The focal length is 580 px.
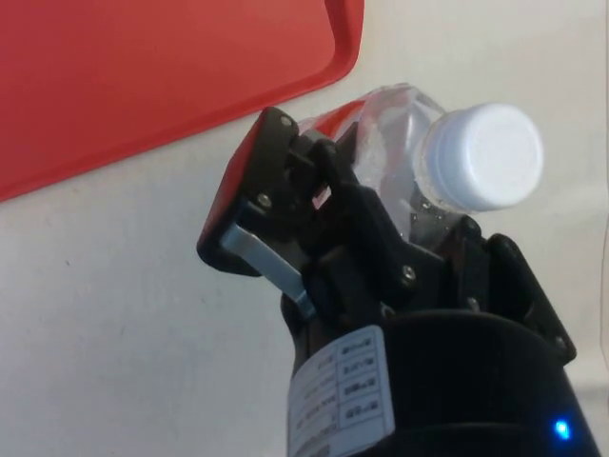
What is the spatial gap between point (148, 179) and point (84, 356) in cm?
19.2

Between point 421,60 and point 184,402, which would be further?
point 184,402

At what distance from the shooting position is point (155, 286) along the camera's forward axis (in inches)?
21.38

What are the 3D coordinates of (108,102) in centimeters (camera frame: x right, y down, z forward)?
(-15.9, -10.9, 46.8)

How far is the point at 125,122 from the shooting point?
476 mm

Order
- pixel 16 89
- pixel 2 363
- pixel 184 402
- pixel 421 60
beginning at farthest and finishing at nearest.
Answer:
pixel 184 402
pixel 2 363
pixel 421 60
pixel 16 89

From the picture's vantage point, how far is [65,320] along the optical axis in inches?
21.35

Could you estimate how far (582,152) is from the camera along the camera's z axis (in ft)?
1.814

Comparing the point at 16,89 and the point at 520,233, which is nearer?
the point at 16,89

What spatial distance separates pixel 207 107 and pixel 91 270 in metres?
0.184

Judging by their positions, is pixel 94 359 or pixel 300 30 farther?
pixel 94 359

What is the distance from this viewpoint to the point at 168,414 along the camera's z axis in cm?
60.7

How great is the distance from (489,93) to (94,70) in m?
0.334

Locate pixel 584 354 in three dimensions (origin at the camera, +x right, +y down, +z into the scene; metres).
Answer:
(0.314, 0.131, 0.659)

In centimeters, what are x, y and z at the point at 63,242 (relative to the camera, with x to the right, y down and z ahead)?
(-21.3, 0.3, 51.1)

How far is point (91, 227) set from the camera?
1.671 ft

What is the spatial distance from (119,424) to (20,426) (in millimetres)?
95

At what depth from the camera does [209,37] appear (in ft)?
1.505

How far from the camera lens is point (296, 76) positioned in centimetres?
47.9

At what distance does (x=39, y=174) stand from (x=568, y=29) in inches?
18.25

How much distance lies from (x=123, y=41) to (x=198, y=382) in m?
0.335

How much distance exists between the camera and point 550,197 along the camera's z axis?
1.865 ft

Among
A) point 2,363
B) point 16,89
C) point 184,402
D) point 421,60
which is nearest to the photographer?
point 16,89
